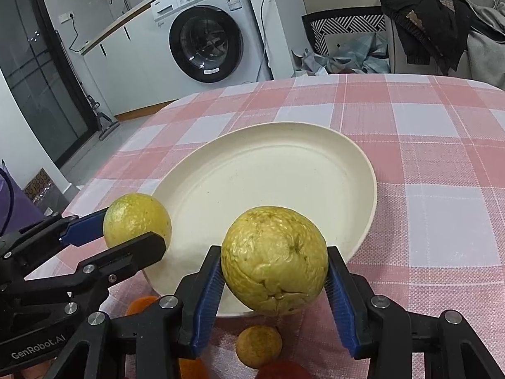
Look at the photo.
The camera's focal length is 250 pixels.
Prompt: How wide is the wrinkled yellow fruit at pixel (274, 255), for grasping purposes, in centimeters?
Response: I'd put it at 4.3 cm.

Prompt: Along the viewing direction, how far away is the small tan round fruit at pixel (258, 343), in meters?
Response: Its depth is about 0.111 m.

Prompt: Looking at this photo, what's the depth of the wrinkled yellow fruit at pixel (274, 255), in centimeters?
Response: Its depth is about 9.1 cm.

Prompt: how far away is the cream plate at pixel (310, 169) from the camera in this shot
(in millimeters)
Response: 217 mm or so.

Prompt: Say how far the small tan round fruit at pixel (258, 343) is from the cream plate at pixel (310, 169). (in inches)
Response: That's roughly 5.8 in.

